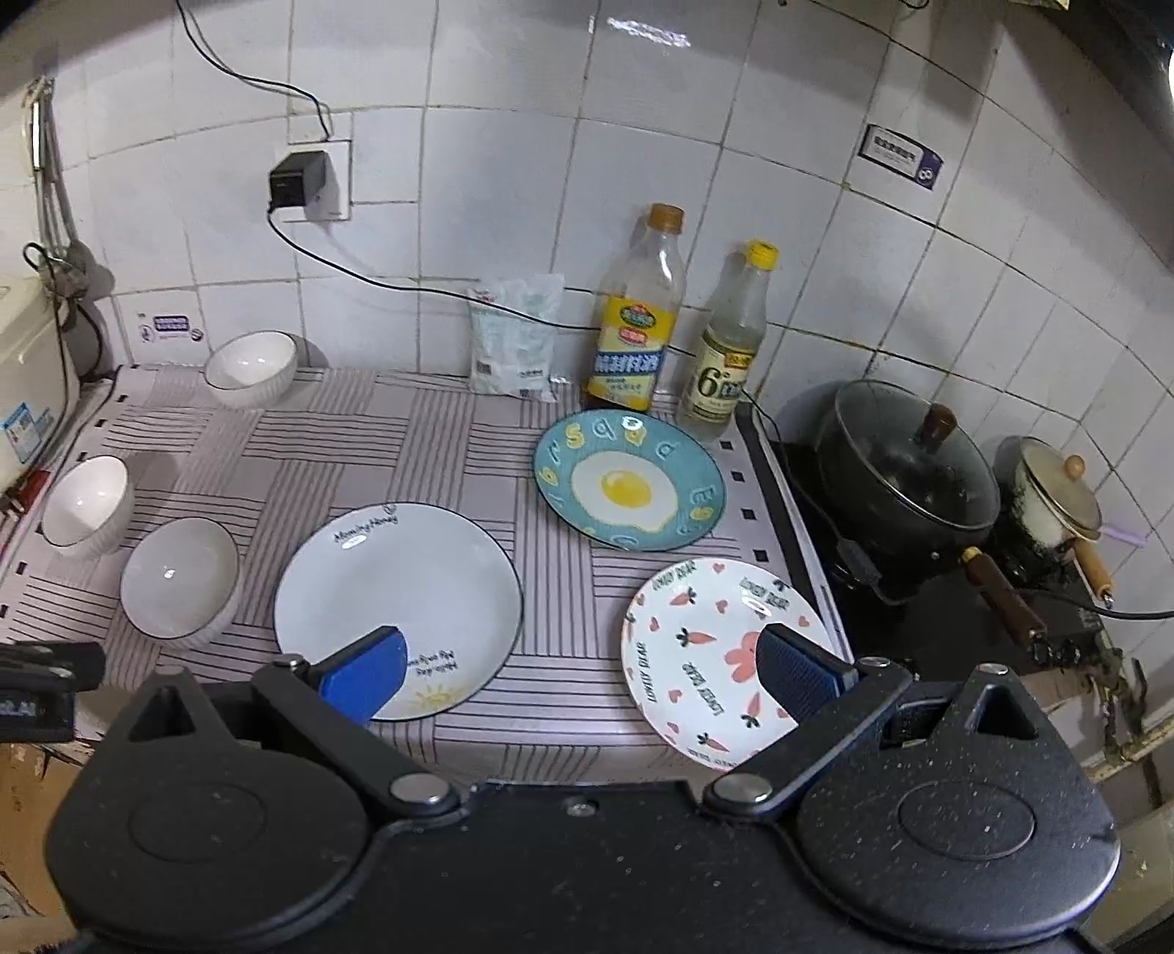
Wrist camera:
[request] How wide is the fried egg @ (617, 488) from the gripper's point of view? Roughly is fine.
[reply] 12 cm
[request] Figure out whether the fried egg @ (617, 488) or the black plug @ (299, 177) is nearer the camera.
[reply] The black plug
